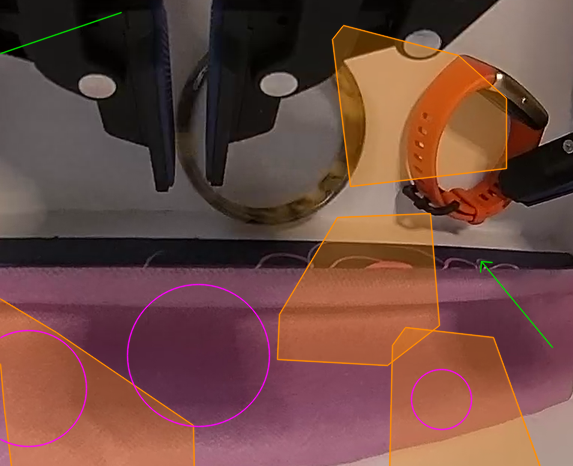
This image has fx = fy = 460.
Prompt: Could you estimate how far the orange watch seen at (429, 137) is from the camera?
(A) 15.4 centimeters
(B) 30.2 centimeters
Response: (A) 15.4 centimeters

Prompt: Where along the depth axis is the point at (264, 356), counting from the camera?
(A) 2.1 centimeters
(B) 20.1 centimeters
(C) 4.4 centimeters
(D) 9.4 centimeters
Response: (B) 20.1 centimeters

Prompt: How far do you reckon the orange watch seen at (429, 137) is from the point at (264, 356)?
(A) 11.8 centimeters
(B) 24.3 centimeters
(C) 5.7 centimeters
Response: (A) 11.8 centimeters

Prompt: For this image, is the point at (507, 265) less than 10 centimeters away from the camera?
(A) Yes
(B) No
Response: (B) No

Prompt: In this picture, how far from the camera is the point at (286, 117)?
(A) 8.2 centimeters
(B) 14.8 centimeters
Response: (B) 14.8 centimeters

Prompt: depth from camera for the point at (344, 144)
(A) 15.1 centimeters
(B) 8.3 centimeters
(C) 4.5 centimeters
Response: (A) 15.1 centimeters

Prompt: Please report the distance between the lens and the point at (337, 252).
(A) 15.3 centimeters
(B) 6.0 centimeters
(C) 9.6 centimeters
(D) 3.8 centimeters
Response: (A) 15.3 centimeters

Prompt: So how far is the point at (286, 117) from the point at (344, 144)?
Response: 2.1 centimeters.

